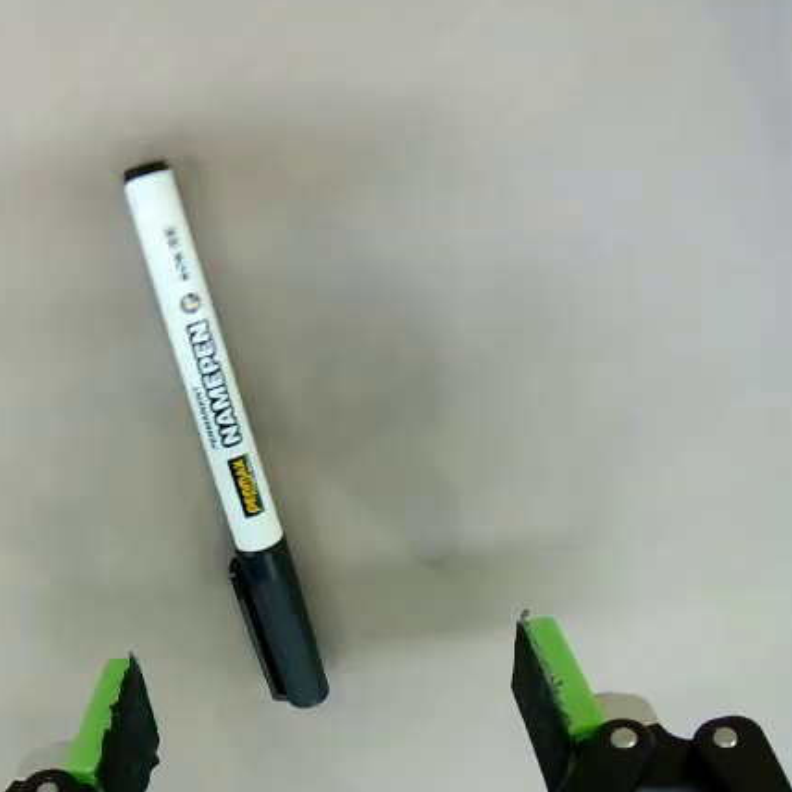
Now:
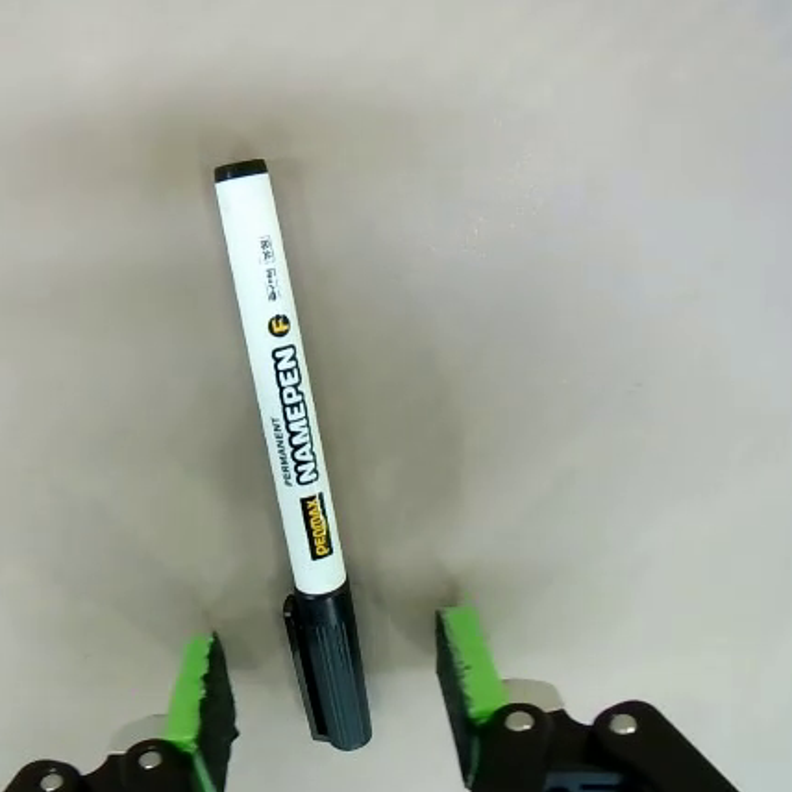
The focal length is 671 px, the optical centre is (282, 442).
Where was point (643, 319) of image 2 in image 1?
[537, 267]
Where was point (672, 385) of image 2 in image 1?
[577, 329]
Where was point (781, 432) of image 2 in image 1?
[704, 368]
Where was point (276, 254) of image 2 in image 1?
[182, 240]
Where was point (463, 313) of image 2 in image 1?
[359, 278]
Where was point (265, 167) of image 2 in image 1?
[167, 167]
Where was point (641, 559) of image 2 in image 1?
[572, 503]
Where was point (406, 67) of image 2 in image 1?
[283, 62]
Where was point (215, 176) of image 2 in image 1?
[125, 180]
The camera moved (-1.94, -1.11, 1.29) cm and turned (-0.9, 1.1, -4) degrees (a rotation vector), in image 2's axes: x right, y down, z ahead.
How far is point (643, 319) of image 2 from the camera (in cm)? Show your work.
Same point in image 1: (537, 267)
Lens distortion: too large to triangulate
Depth by eye ≈ 12.6 cm
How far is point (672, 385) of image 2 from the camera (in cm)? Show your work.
Same point in image 1: (577, 329)
Lens distortion: too large to triangulate
Depth by eye ≈ 13.2 cm
